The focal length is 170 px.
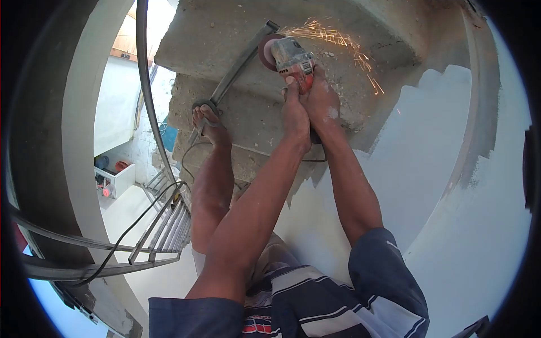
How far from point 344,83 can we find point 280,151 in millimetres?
371

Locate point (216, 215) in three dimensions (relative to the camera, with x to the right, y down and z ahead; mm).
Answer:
(-105, 84, 305)

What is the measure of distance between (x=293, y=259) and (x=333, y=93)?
0.579 m

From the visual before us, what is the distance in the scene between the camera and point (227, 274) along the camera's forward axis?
206mm

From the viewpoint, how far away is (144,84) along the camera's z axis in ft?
1.237

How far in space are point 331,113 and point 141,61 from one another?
0.508 m

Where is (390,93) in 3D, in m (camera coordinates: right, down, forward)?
(0.362, -0.233, 0.403)

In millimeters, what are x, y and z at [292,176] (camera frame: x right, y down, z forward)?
(34, 12, 296)

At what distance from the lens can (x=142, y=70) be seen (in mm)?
328

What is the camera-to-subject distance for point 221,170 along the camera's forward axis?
0.459 m

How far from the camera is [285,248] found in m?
0.613

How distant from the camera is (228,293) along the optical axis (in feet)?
0.585

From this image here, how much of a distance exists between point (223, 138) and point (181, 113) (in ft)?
0.816

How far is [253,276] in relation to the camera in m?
0.435

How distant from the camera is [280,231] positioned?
97.3 cm

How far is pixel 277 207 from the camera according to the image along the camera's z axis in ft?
0.920
